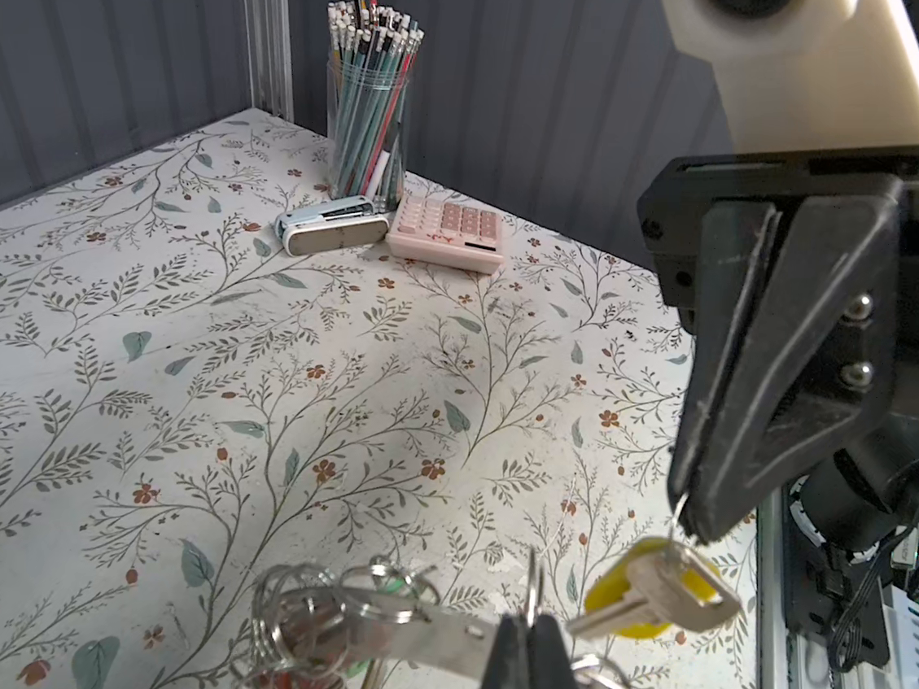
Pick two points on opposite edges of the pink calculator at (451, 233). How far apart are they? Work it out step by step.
True size ≈ 11.5 cm
Edges: (394, 222), (501, 243)
Size in the image = sqrt((501 - 394)^2 + (243 - 222)^2) = 109 px
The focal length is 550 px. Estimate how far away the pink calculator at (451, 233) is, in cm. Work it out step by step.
Depth = focal length * true size / size in the image = 550 * 11.5 / 109 = 58.0 cm
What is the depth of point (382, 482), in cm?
39.0
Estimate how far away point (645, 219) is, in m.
0.176
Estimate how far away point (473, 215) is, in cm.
63.6
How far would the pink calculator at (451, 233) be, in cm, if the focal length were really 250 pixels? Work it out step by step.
Depth = focal length * true size / size in the image = 250 * 11.5 / 109 = 26.4 cm
